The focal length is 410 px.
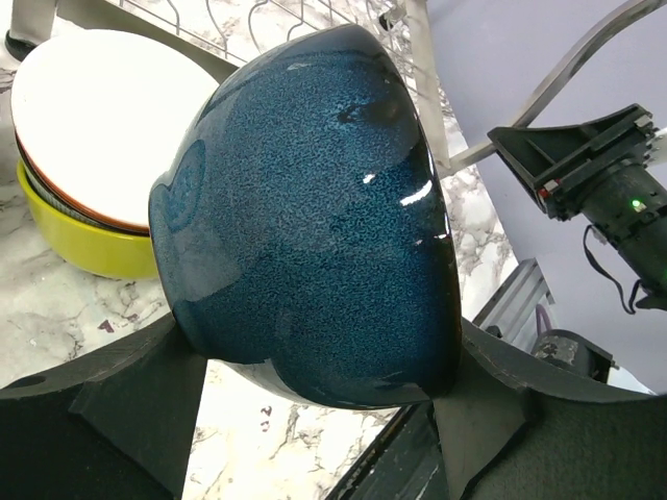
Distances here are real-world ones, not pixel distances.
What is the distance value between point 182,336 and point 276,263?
4.5 centimetres

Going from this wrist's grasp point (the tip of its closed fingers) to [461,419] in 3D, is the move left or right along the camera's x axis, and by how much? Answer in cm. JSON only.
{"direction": "right", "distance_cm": 3.8}

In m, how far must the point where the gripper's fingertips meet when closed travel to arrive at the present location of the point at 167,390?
0.060

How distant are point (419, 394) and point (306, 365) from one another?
0.094 feet

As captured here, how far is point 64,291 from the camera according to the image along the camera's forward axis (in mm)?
253

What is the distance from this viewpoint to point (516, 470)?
0.071 meters

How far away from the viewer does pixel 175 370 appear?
10.9 centimetres

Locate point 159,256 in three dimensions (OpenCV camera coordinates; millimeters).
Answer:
(-48, 0, 111)

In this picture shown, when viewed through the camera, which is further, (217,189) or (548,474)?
(217,189)

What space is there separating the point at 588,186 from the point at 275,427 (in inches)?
13.25

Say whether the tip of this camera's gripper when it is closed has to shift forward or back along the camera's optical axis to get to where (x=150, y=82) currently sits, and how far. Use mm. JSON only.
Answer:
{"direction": "forward", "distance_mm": 87}

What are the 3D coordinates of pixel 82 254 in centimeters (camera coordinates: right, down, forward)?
(-13.4, 0.0, 21.4)

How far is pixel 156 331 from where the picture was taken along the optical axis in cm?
10.7

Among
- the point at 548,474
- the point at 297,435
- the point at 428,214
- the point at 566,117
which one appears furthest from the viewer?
the point at 566,117

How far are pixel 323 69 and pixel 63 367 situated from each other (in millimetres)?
86

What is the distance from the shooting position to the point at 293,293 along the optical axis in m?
0.089

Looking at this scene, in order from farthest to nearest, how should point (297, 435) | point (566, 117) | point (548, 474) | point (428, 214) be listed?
1. point (566, 117)
2. point (297, 435)
3. point (428, 214)
4. point (548, 474)

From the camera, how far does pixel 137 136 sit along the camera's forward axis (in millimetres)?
213

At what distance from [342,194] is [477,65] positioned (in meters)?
0.673

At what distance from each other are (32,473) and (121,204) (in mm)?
156

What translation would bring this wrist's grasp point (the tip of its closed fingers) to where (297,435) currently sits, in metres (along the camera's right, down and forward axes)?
(-0.026, 0.131, 0.189)

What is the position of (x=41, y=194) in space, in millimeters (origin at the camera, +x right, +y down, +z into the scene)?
(-146, -30, 200)

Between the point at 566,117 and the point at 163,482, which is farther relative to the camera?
the point at 566,117

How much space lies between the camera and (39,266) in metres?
0.248

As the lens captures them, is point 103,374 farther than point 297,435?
No

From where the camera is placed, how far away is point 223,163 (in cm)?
9.4

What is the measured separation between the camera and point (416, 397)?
101mm
